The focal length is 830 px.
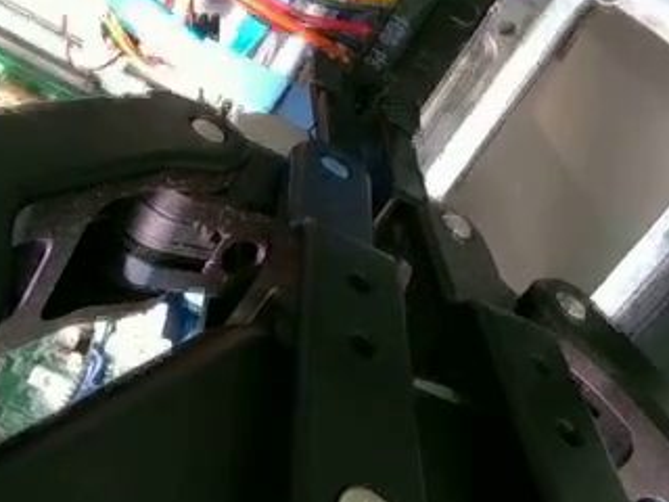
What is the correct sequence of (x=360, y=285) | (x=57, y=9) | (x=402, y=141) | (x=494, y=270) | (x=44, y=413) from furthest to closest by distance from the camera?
(x=44, y=413) > (x=57, y=9) > (x=402, y=141) > (x=494, y=270) > (x=360, y=285)

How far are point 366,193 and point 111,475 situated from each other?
6.1 centimetres

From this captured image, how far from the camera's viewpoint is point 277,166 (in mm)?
121

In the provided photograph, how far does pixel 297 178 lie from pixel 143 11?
0.055m

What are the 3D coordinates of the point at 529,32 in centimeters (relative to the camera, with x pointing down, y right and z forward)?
(-4.3, 3.8, 16.0)

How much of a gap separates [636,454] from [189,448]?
62 mm

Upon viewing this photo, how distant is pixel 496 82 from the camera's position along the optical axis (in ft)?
0.542

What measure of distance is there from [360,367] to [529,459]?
18 mm

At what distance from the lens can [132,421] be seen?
2.83 inches

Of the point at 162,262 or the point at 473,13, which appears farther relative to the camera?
the point at 473,13

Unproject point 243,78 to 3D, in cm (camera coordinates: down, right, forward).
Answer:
(-3.2, -1.7, 15.1)

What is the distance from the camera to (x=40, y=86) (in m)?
0.309

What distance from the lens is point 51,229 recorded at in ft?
0.295

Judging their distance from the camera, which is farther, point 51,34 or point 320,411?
point 51,34

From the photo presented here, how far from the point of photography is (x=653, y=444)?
10.6cm

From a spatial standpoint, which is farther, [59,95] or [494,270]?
[59,95]

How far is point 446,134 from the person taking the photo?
6.80 inches

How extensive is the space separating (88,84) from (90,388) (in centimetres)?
13.8

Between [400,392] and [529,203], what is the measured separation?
20.4 centimetres

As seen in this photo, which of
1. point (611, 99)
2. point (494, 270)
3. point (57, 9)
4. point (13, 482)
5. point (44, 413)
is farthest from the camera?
point (44, 413)

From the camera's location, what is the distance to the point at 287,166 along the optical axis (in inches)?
4.72

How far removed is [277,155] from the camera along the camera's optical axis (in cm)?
12.3

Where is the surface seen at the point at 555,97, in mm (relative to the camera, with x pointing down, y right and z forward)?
(-54, 78, 291)
